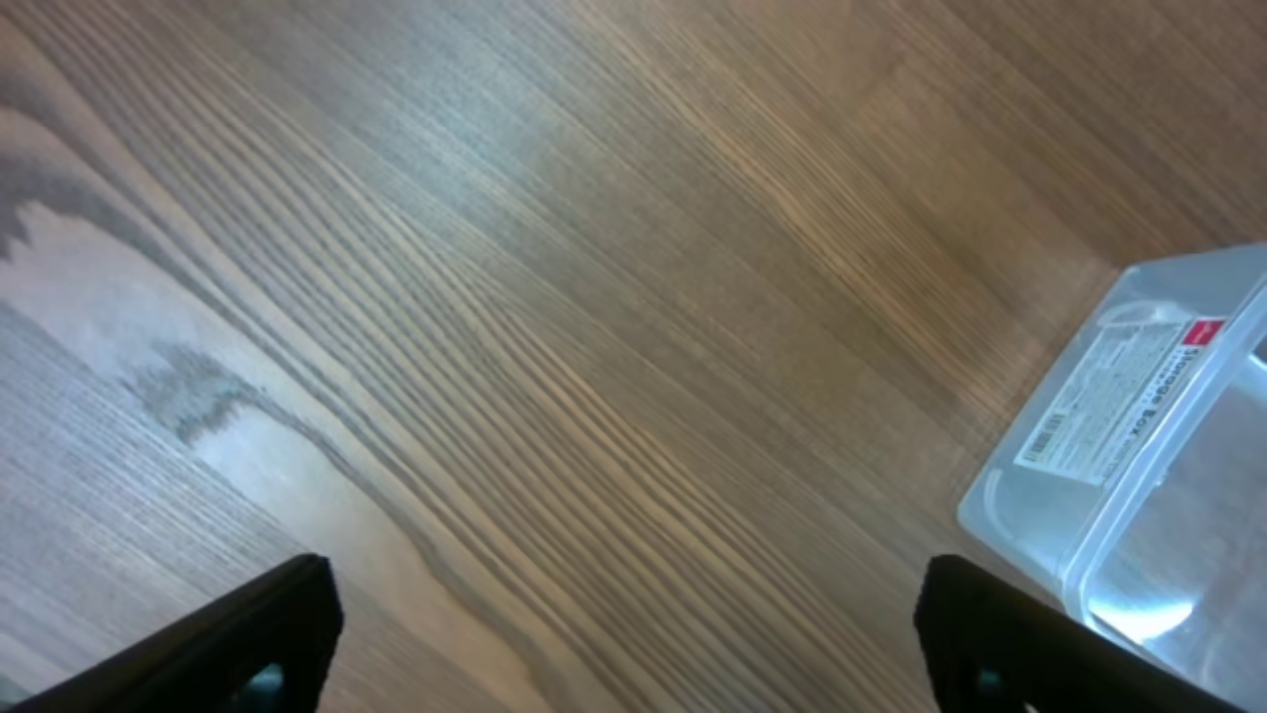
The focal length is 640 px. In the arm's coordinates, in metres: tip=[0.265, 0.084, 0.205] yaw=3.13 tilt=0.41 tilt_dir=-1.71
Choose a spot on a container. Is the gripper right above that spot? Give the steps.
Container: at (1115, 502)
Spot straight below the gripper: (605, 406)
Error right in the picture ≈ 0.180 m
Error up in the picture ≈ -0.023 m
Picture right, in the arm's axes = (cos(yaw), sin(yaw)) = (cos(3.13), sin(3.13)) = (-1.000, 0.012)
Picture up, in the arm's axes = (-sin(yaw), cos(yaw)) = (-0.012, -1.000)
Move = error right * picture right + error up * picture up = 0.180 * (-1.000, 0.012) + (-0.023) * (-0.012, -1.000) = (-0.180, 0.025) m
Goal = tip + move = (0.265, 0.084) + (-0.180, 0.025) = (0.085, 0.109) m
Distance to move = sqrt((-0.180)^2 + 0.025^2) = 0.182 m
Lined up (within 0.02 m)? 0.182 >= 0.02, so no
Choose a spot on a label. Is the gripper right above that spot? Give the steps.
Label: at (1097, 422)
Spot straight below the gripper: (605, 406)
Error right in the picture ≈ 0.206 m
Error up in the picture ≈ -0.001 m
Picture right, in the arm's axes = (cos(yaw), sin(yaw)) = (cos(3.13), sin(3.13)) = (-1.000, 0.012)
Picture up, in the arm's axes = (-sin(yaw), cos(yaw)) = (-0.012, -1.000)
Move = error right * picture right + error up * picture up = 0.206 * (-1.000, 0.012) + (-0.001) * (-0.012, -1.000) = (-0.206, 0.003) m
Goal = tip + move = (0.265, 0.084) + (-0.206, 0.003) = (0.059, 0.087) m
Distance to move = sqrt((-0.206)^2 + 0.003^2) = 0.206 m
Lined up (within 0.02 m)? 0.206 >= 0.02, so no
